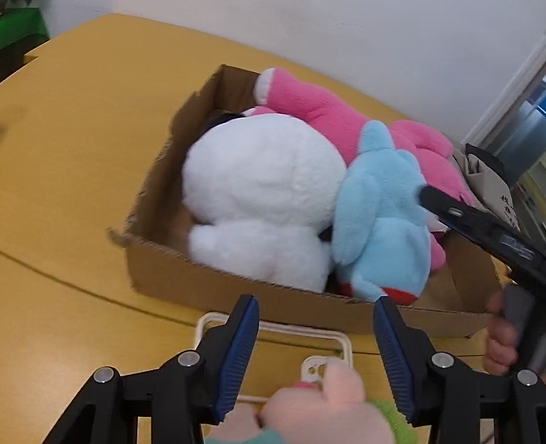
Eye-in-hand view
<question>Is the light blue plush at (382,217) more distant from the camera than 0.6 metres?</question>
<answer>no</answer>
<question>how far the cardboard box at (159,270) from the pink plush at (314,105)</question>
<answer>0.279 metres</answer>
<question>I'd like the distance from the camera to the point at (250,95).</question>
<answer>0.414 metres</answer>
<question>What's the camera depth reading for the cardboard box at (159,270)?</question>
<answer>0.216 metres</answer>
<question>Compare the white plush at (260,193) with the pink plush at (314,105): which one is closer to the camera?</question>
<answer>the white plush</answer>
